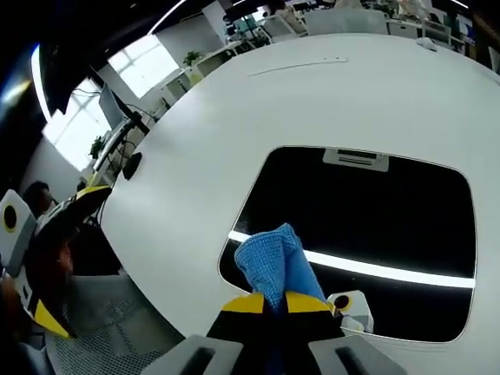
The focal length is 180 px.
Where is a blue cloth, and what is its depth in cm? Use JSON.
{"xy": [273, 264], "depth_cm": 10.1}
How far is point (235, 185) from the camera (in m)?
0.215
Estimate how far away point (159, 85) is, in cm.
319.6
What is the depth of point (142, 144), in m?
0.552
